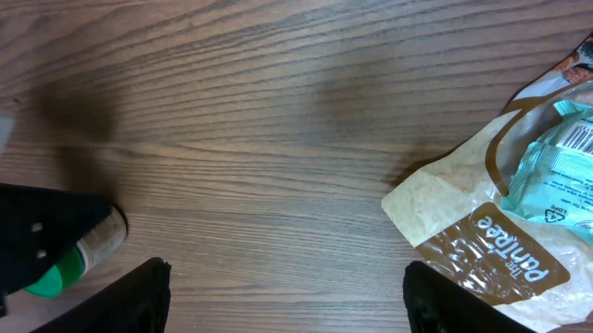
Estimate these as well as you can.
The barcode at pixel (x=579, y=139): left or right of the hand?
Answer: right
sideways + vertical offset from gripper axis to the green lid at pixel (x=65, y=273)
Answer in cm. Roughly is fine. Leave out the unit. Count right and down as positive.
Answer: -20, 12
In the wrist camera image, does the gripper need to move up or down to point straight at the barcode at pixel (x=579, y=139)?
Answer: up
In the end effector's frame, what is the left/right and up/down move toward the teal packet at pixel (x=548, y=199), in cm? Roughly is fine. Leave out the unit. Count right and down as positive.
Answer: 15, 2
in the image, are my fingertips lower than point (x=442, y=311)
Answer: nope
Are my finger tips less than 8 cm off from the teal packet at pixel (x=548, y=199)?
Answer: nope
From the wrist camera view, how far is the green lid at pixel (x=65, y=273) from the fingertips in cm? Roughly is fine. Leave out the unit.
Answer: 26
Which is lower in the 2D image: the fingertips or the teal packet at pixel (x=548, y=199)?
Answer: the fingertips
